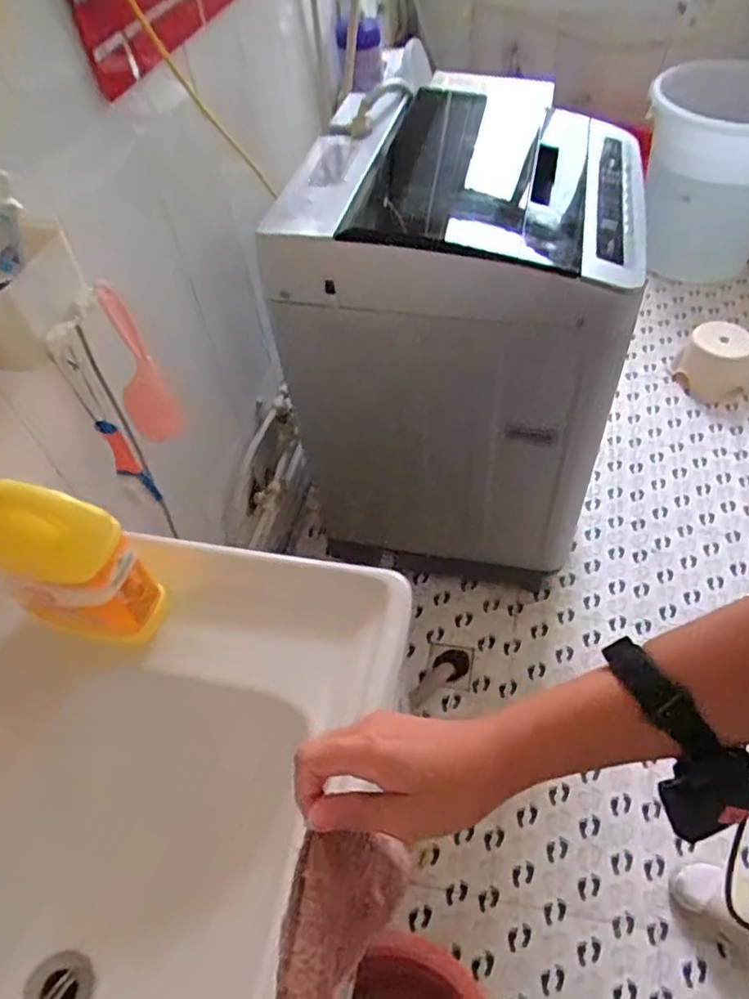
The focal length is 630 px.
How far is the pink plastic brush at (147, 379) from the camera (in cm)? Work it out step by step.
Opposite edges: (95, 287), (177, 436)
Real size across the line of sight ≈ 20.9 cm
Size in the image = √((177 - 95)² + (436 - 287)²) = 170 px
Distance from the camera = focal length × real size / size in the image = 630 × 20.9 / 170 = 77.5 cm
